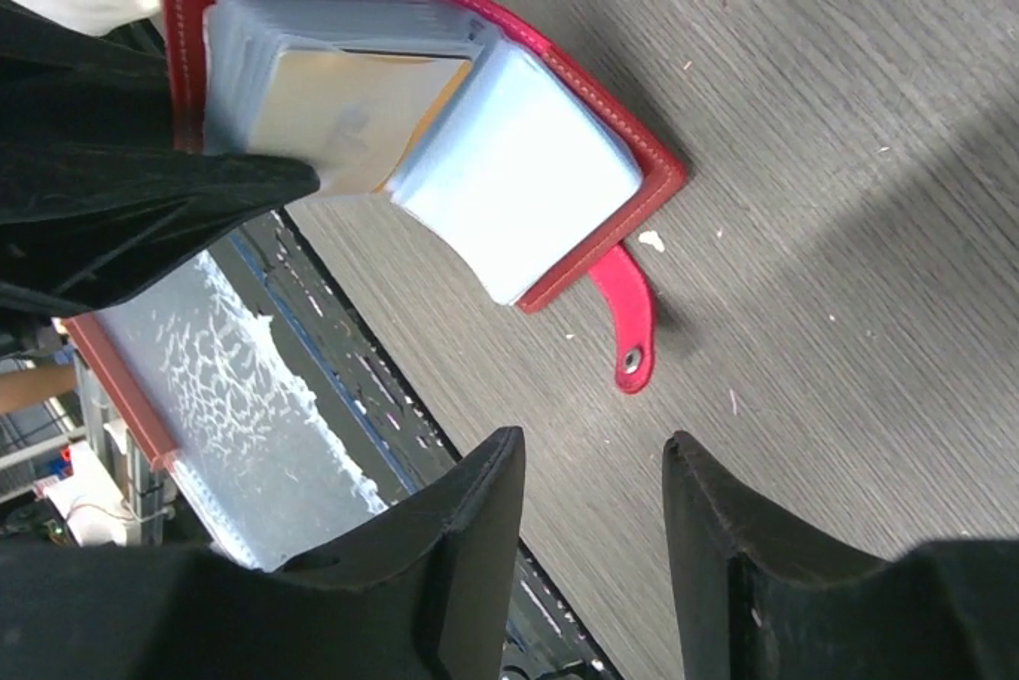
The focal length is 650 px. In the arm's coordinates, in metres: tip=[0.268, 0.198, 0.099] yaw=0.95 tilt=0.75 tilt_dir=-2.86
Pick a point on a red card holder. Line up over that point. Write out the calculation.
Red card holder: pixel (594, 261)
Going straight down, the gripper lands at: (753, 325)
Gap right in the image: about -0.061 m
Gap up in the image: about 0.014 m
Image right, in the arm's axes = (cos(yaw), sin(yaw)) = (cos(0.95), sin(0.95)) = (0.582, 0.813)
Image up, in the arm's axes = (-sin(yaw), cos(yaw)) = (-0.813, 0.582)
Move = gap right * image right + gap up * image up = -0.061 * (0.582, 0.813) + 0.014 * (-0.813, 0.582) = (-0.047, -0.041) m
New position = tip + move = (0.268, 0.198) + (-0.047, -0.041) = (0.221, 0.157) m
Length of the move = sqrt((-0.047)^2 + (-0.041)^2) = 0.062 m
Lined up to begin with (within 0.02 m)? 0.062 >= 0.02, so no
